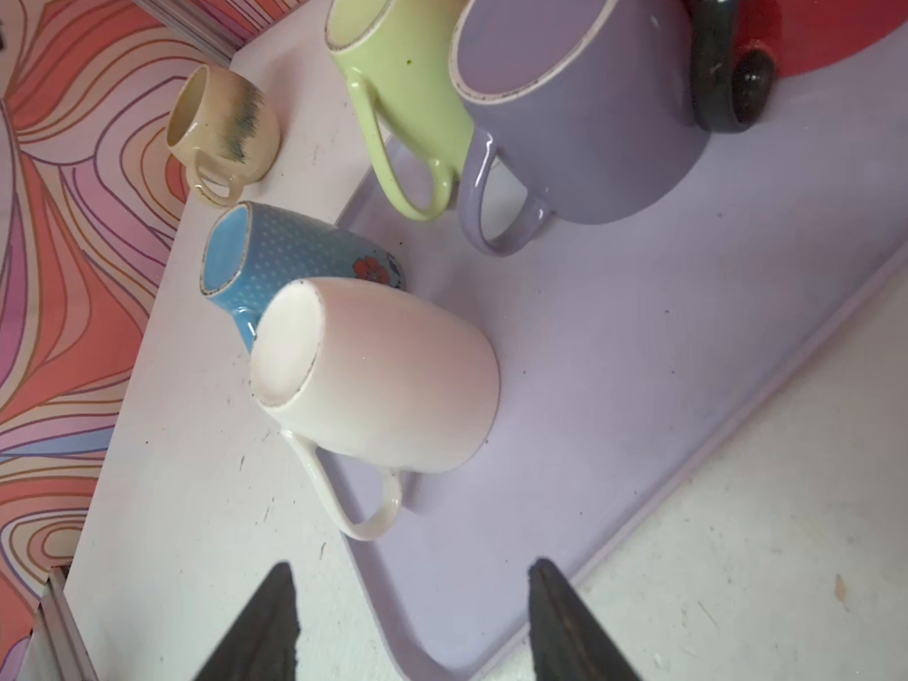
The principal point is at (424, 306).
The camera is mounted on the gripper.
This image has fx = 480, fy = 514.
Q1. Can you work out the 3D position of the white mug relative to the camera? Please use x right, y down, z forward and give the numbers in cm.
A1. (-0.8, 3.0, 19.5)

